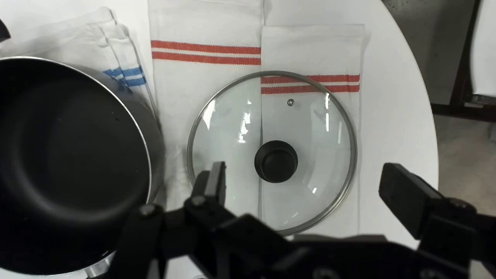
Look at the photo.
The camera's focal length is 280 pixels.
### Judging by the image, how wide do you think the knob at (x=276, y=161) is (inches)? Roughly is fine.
It's about 2 inches across.

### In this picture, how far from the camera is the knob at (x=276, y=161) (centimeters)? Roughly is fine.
38 centimeters from the camera.

